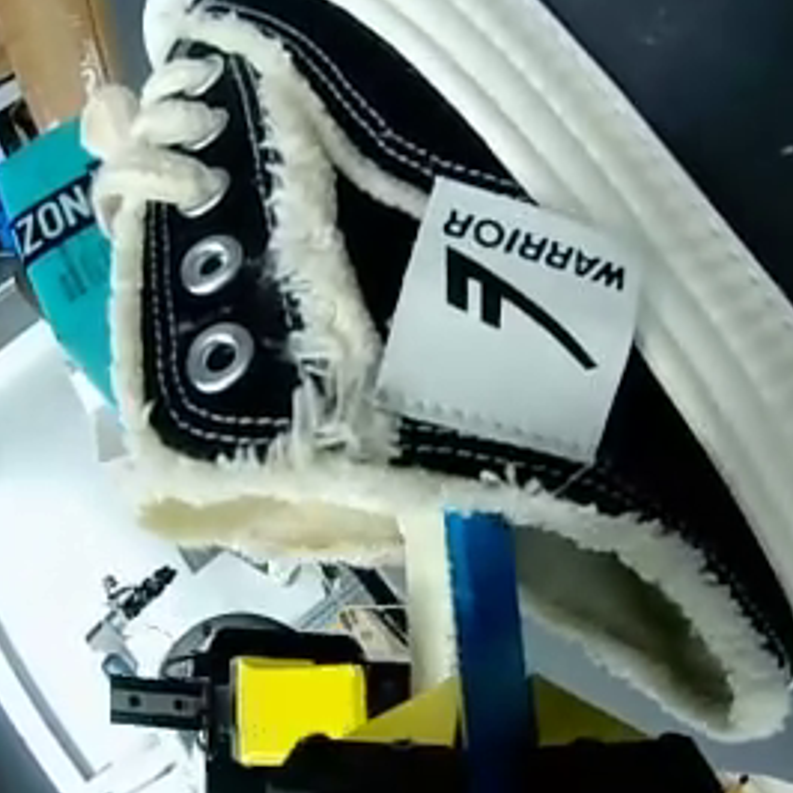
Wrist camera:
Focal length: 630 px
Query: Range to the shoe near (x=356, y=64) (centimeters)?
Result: about 10.1 centimeters
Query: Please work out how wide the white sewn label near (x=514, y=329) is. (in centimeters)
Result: about 3.6 centimeters
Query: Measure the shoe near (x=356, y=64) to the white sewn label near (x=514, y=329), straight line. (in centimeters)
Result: about 6.1 centimeters
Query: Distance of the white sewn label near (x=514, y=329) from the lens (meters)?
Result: about 0.092 meters
